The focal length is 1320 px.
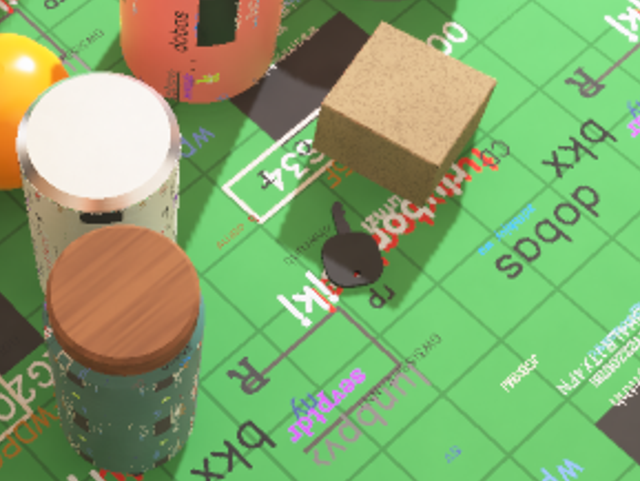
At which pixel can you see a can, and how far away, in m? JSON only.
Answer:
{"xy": [98, 162], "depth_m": 0.518}

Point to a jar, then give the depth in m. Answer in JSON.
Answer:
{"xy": [125, 346], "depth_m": 0.474}

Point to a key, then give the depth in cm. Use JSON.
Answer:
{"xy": [351, 253], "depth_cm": 64.7}

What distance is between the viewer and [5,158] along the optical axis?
0.598 m

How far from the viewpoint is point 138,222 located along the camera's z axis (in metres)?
0.531

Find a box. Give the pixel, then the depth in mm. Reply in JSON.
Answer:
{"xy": [401, 114], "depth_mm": 642}

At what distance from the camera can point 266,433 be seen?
1.977 feet

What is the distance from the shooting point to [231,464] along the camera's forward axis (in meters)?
0.594

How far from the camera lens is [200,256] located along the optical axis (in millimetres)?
640

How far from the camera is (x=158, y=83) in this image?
66.5 cm

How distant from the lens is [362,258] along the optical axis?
2.120ft

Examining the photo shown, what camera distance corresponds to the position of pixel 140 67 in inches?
26.18
